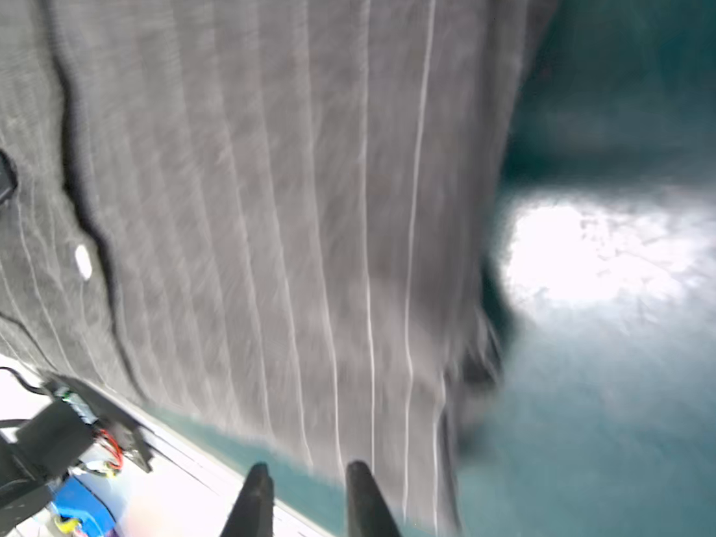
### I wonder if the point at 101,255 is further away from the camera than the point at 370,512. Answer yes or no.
Yes.

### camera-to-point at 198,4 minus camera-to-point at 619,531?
-0.07 m.

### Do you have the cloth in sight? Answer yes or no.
Yes.

